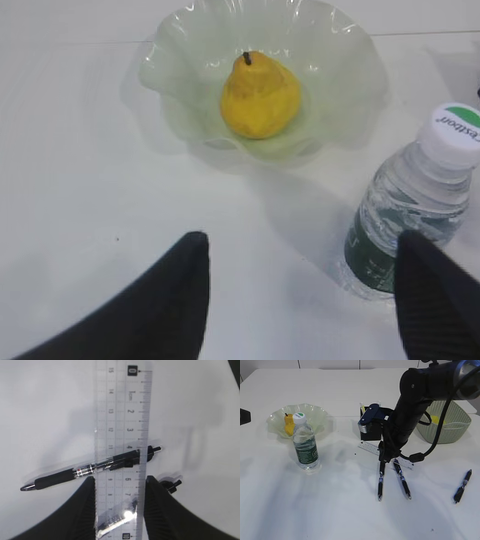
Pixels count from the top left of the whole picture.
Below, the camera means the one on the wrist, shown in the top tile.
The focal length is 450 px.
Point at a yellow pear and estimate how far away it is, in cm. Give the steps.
Pixel: (260, 95)
Opposite edges: (225, 83), (296, 114)
Apparent size = √((296 - 225)² + (114 - 83)²) = 77 px
Physical size ≈ 6.9 cm
Distance from the camera = focal length · physical size / apparent size = 450 · 6.9 / 77 = 40.3 cm
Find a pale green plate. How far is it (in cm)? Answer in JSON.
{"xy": [340, 48], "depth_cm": 45.5}
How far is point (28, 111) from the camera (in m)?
0.415
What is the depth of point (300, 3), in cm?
46.3
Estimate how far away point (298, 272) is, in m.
0.349
